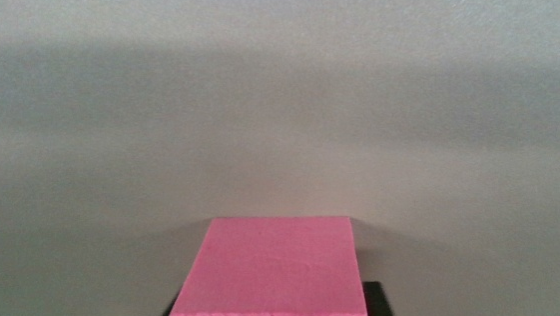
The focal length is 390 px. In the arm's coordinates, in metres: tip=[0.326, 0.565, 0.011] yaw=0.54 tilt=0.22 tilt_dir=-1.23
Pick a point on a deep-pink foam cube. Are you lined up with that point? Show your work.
Deep-pink foam cube: pixel (272, 284)
Spot straight below the gripper: (283, 295)
Offset right in the image: about 0.000 m
Offset up in the image: about 0.029 m
Image right, in the arm's axes = (cos(yaw), sin(yaw)) = (cos(0.54), sin(0.54)) = (0.858, 0.514)
Image up, in the arm's axes = (-sin(yaw), cos(yaw)) = (-0.514, 0.858)
Move = offset right * image right + offset up * image up = 0.000 * (0.858, 0.514) + 0.029 * (-0.514, 0.858) = (-0.015, 0.025) m
New position = tip + move = (0.326, 0.565) + (-0.015, 0.025) = (0.311, 0.590) m
Length of the move = sqrt((-0.015)^2 + 0.025^2) = 0.029 m
Lined up (within 0.02 m)? 0.029 >= 0.02, so no
